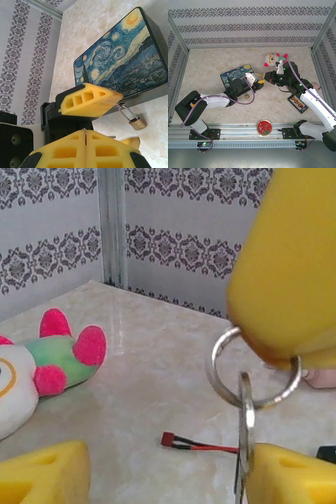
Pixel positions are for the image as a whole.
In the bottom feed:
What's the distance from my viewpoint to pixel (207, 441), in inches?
About 15.4 in.
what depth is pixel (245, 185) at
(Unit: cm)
About 59.5 cm.
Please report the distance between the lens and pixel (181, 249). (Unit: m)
About 0.710 m.
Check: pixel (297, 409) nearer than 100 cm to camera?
Yes.
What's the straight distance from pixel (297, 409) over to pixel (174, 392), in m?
About 0.143 m.
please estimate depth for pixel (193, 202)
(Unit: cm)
About 65.8 cm.
